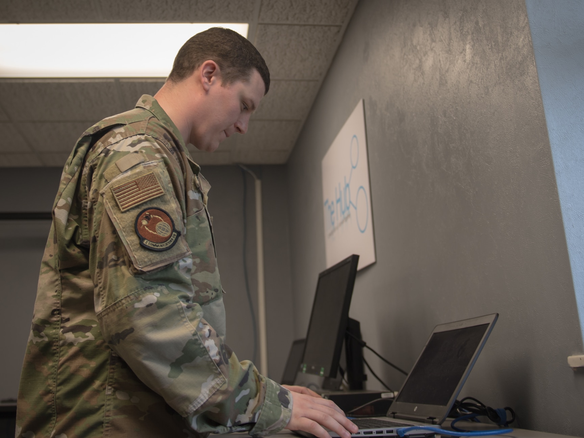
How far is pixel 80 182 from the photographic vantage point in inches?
35.3

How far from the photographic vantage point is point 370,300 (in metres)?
2.22

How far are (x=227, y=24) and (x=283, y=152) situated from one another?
1637 millimetres

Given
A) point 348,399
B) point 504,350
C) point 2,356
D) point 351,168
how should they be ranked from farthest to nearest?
point 2,356 → point 351,168 → point 348,399 → point 504,350

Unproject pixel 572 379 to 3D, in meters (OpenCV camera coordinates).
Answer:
(0.52, 0.30, 1.00)

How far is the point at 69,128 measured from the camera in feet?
11.3

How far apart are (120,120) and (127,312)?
354 mm

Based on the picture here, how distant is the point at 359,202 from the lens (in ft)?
7.46

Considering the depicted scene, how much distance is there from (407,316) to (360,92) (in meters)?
1.01

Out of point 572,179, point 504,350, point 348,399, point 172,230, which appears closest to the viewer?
point 172,230

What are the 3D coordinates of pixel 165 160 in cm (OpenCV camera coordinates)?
(-20, -9, 85)

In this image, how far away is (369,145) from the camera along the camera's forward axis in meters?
2.18

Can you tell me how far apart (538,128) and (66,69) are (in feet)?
8.15

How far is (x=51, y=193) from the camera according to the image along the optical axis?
13.5 feet

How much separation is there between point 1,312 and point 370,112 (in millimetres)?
3122

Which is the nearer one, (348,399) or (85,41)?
(348,399)

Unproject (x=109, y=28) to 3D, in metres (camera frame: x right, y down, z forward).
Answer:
(-0.84, -0.88, 2.49)

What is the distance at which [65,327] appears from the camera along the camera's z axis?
2.84 feet

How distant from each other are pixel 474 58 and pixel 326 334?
0.98 meters

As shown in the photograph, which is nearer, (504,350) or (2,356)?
(504,350)

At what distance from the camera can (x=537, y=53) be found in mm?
1103

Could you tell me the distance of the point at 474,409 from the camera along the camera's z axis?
125cm
